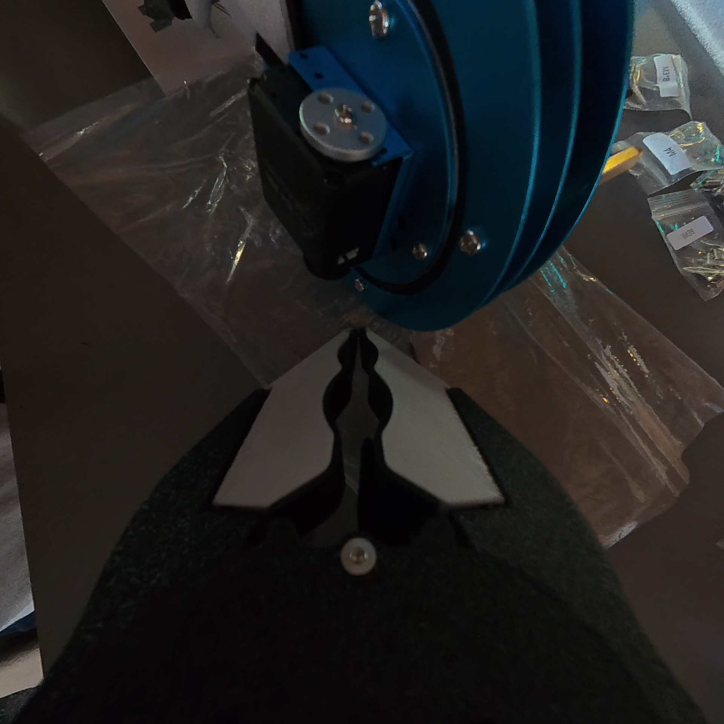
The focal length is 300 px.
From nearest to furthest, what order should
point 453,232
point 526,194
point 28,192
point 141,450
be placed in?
point 526,194 → point 453,232 → point 141,450 → point 28,192

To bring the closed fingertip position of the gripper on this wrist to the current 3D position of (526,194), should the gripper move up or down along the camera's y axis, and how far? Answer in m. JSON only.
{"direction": "up", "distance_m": 0.018}

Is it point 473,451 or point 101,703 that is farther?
point 473,451

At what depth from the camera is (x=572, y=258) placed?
0.544 ft

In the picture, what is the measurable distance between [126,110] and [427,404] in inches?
9.23

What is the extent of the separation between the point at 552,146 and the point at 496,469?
0.069 meters

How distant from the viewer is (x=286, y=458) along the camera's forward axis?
0.240ft

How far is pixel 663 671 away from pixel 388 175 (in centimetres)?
10.4

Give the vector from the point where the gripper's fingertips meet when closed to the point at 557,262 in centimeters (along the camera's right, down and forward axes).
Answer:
(10.7, -3.9, 1.3)

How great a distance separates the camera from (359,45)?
0.074 metres

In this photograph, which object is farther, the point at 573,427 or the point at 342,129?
the point at 573,427

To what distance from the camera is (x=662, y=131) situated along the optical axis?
0.598ft

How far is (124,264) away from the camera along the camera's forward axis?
15.8 cm

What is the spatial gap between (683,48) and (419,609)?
0.340 m

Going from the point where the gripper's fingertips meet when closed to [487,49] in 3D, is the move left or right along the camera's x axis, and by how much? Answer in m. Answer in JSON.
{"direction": "right", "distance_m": 0.023}

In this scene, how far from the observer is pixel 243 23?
86 mm

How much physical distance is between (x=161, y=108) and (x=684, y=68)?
31.7 cm

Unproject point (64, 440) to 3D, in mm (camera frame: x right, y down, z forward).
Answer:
(-140, 37, 142)

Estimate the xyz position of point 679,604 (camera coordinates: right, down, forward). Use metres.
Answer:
(0.143, 0.109, 0.137)

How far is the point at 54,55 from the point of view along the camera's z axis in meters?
0.178

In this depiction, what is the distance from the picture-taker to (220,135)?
172 millimetres

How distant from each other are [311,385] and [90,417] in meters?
0.124

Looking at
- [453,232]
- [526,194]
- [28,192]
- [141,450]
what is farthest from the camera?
[28,192]

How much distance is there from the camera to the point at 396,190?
8.6 centimetres

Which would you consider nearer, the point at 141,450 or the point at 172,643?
the point at 172,643

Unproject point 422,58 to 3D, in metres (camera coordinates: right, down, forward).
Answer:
(0.013, -0.063, 0.063)

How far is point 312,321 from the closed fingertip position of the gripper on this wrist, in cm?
2.5
